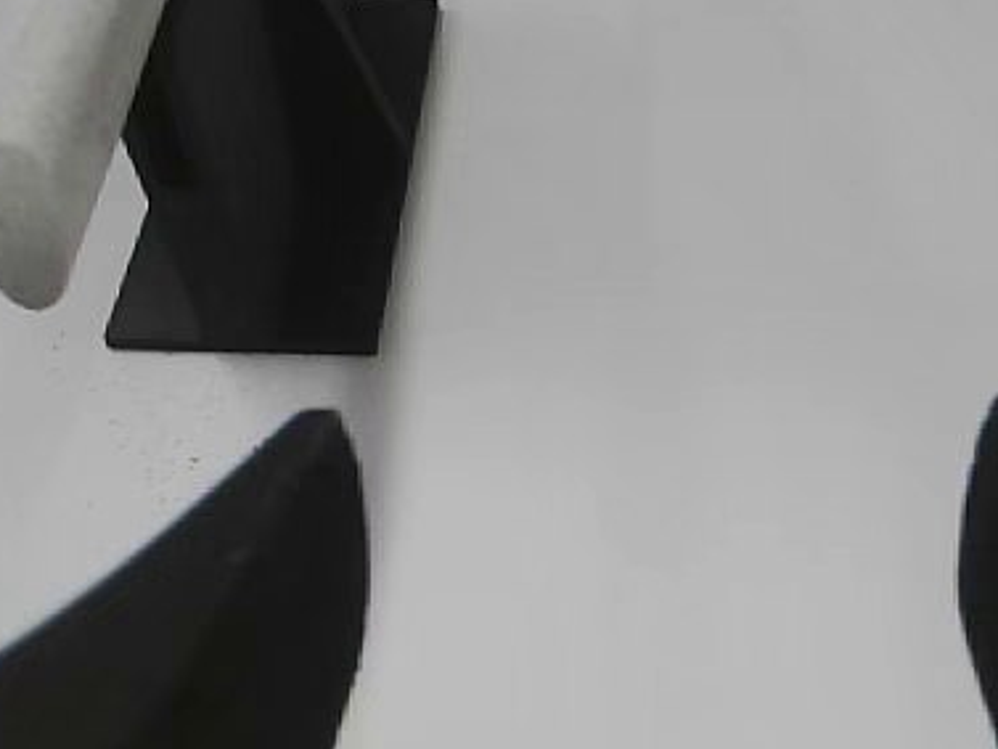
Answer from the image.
The knife at (88,91) sideways from the fingers: how far (metres)? Count right as positive.

-0.110

What distance is the stand at (268,125) from the robot's fingertips (metres)?

0.273

Camera distance of the knife at (88,91) (metres)?

0.252

